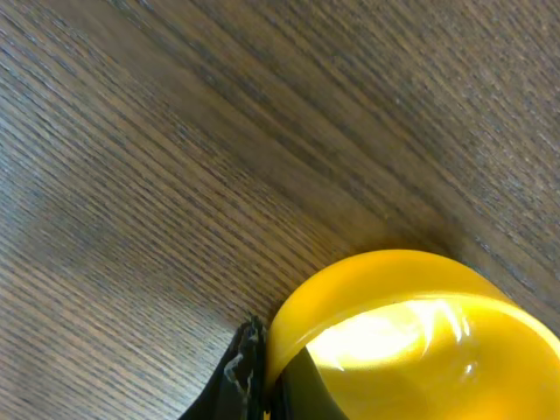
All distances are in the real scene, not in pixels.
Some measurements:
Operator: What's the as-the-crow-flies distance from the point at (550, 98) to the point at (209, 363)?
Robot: 12 centimetres
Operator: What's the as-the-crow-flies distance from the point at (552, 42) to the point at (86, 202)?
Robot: 13 centimetres
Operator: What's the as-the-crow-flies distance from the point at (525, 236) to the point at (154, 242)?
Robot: 11 centimetres
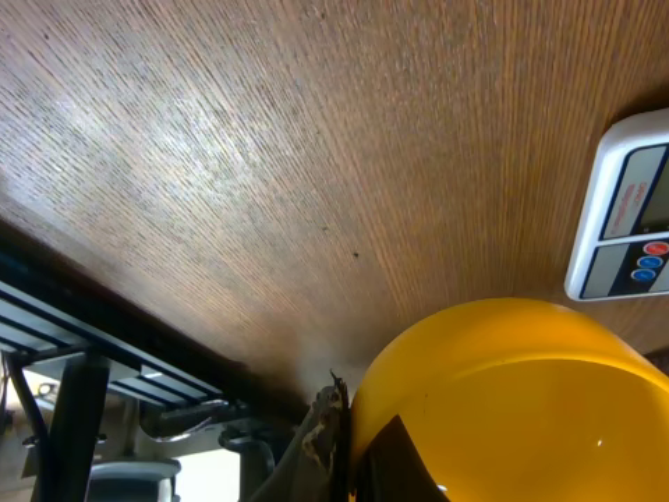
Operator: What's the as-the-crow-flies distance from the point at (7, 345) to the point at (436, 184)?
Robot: 25 centimetres
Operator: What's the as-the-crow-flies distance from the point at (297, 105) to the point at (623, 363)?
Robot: 13 centimetres
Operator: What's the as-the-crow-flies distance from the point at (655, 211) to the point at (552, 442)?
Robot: 15 centimetres
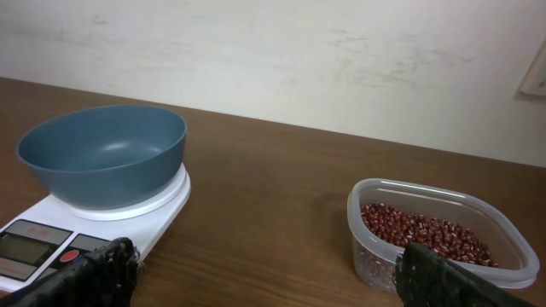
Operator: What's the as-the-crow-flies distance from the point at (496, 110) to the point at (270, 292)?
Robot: 55 centimetres
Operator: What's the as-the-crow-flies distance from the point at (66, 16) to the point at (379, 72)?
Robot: 71 centimetres
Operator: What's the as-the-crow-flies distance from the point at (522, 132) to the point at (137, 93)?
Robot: 84 centimetres
